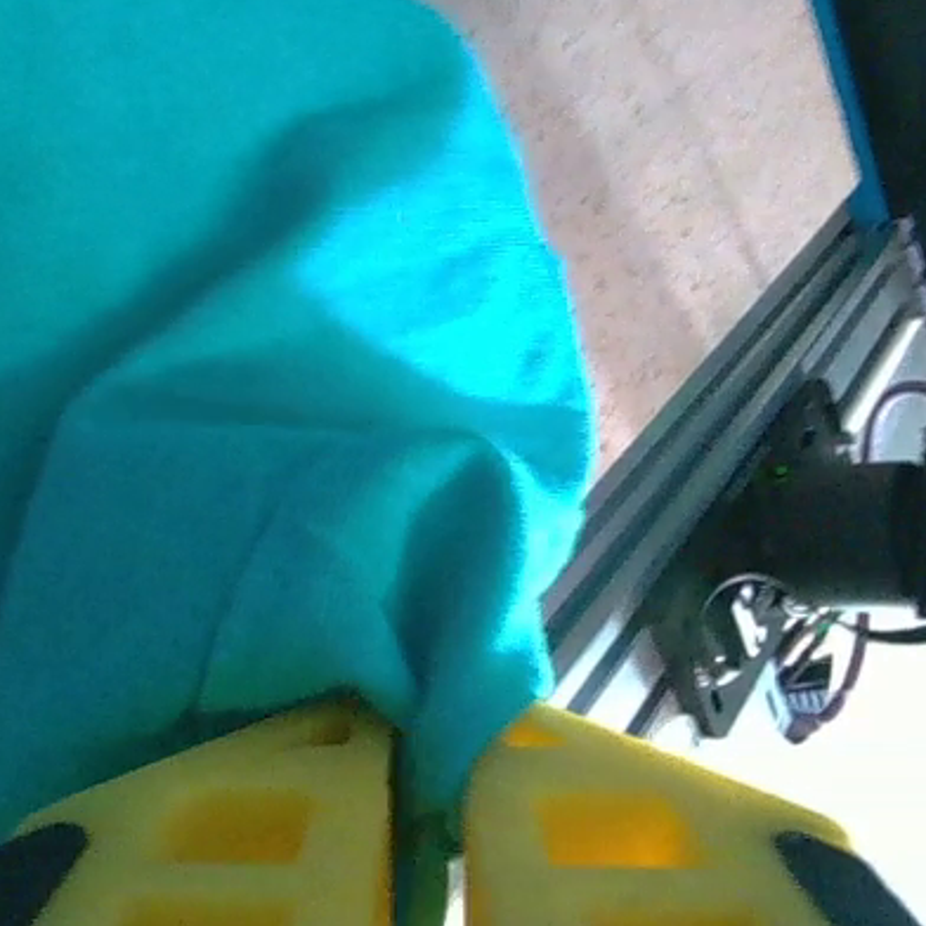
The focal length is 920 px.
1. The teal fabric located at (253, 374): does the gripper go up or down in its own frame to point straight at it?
Move the gripper up.
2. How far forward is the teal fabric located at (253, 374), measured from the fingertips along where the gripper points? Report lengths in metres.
Still 0.028 metres.
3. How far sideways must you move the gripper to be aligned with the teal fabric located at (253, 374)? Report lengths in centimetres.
Estimate: 2.0 centimetres left.
